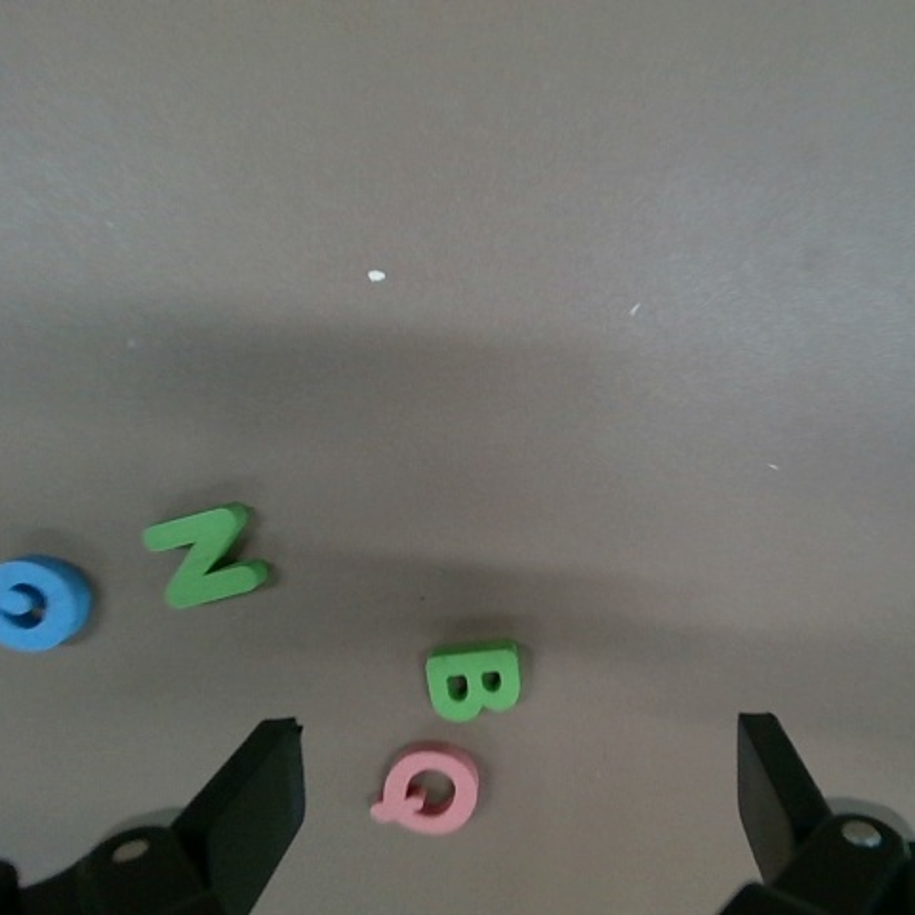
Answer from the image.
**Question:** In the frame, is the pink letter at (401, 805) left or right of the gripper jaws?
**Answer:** Left

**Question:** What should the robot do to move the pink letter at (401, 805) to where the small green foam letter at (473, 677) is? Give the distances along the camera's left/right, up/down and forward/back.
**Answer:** Right 2.7cm, up 4.8cm, back 1.0cm

